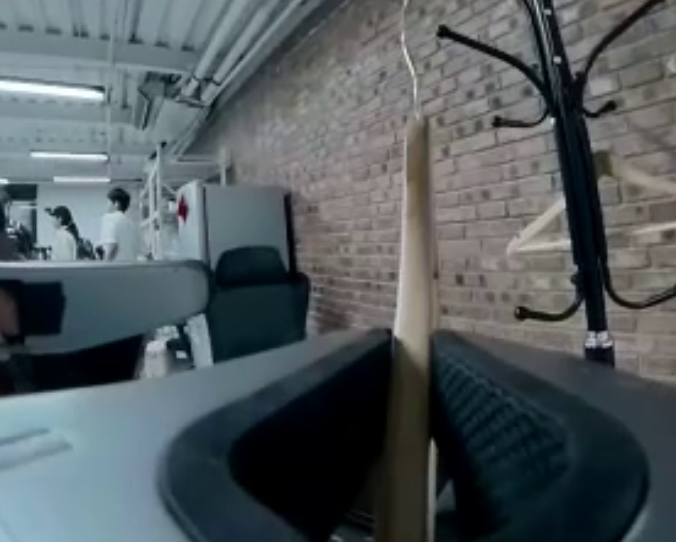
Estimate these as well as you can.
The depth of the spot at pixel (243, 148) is 299 cm.
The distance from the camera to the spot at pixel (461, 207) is 119 cm.
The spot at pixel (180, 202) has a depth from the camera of 222 cm.
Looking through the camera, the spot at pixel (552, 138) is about 86 cm away.
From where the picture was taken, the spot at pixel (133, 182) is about 474 cm away.
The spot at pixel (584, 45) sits 70 cm from the camera.
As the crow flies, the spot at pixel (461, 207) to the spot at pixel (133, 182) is 484 cm.
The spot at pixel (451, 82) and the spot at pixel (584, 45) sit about 49 cm from each other.
